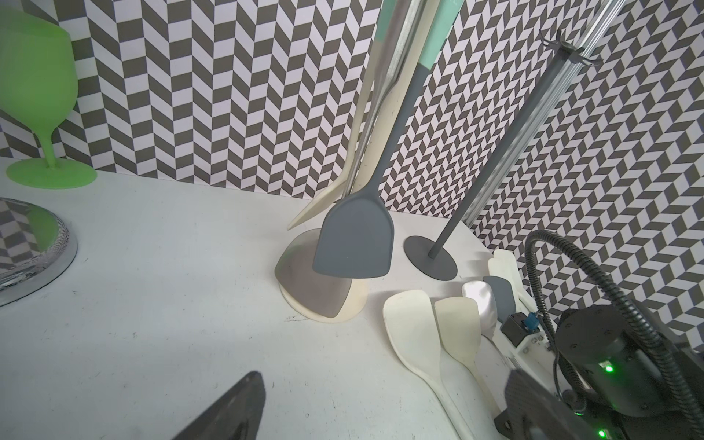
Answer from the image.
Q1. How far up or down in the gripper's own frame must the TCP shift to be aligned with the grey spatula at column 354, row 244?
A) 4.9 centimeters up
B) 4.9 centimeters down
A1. B

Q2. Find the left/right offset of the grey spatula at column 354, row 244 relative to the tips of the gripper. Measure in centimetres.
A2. 1.9 centimeters to the left.

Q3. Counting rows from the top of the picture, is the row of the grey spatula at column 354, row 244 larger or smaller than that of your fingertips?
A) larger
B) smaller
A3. B

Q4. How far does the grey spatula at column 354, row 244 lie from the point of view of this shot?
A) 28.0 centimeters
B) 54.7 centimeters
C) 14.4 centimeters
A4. A

